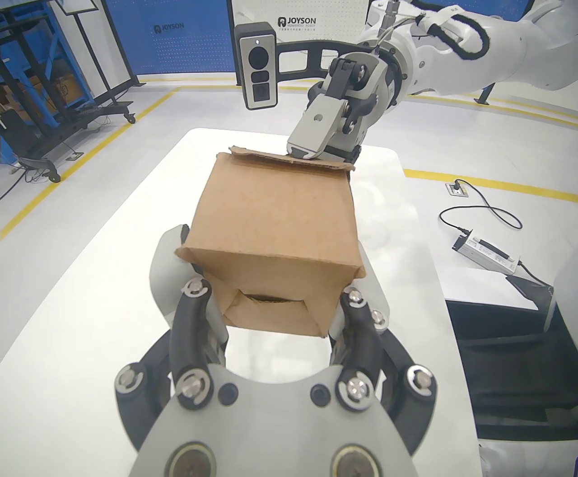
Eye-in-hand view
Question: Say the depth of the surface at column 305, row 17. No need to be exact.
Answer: I'd say 7 feet.

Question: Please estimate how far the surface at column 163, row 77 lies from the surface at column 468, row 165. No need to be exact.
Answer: roughly 12 feet

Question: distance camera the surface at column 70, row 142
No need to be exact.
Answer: About 6 feet from the camera.

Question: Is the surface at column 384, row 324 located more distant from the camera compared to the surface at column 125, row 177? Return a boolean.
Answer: False

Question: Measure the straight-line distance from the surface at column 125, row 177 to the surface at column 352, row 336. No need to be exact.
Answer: They're about 6 feet apart.

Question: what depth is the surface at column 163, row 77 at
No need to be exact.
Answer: 9 feet.

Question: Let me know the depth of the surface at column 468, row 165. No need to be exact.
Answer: Depth: 5 feet.

